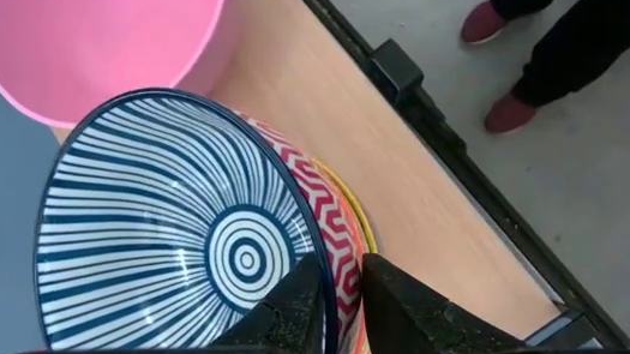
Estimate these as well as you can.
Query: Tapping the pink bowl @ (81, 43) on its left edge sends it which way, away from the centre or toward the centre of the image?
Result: Toward the centre
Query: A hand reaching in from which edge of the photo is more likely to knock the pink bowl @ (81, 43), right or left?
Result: Left
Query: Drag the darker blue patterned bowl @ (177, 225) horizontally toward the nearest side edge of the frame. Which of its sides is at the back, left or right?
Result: Right
